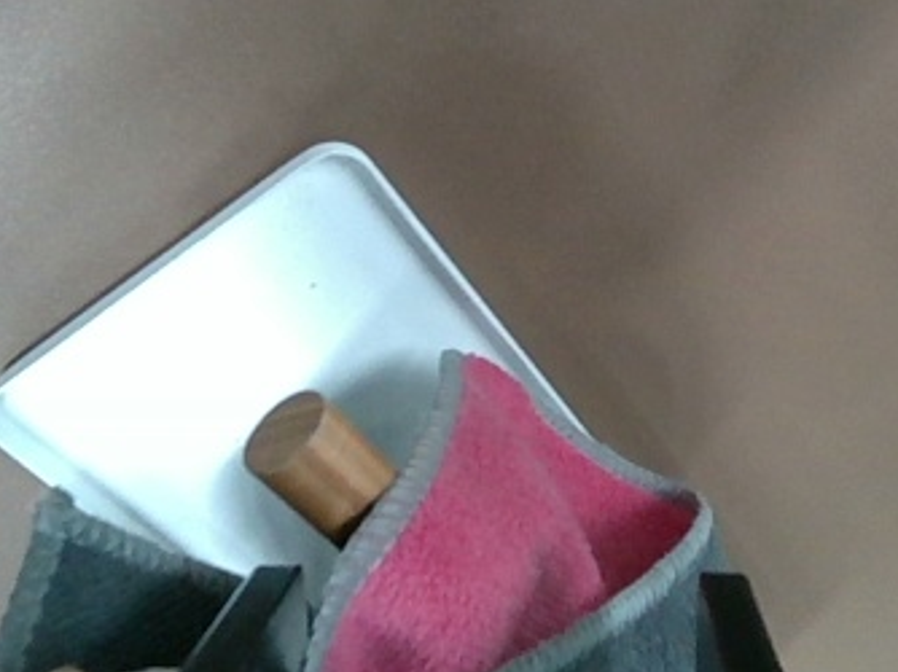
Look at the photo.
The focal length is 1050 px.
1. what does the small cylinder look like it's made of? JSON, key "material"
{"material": "wood"}
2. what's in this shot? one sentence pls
A wooden cylinder lies in a white tray on a brown surface, with a pink and grey cloth partly covering the tray and dark gripper tips at the bottom edge.
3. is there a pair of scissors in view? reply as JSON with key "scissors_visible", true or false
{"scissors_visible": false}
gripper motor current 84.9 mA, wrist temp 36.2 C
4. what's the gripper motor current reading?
The gripper motor current is 84.9 mA.
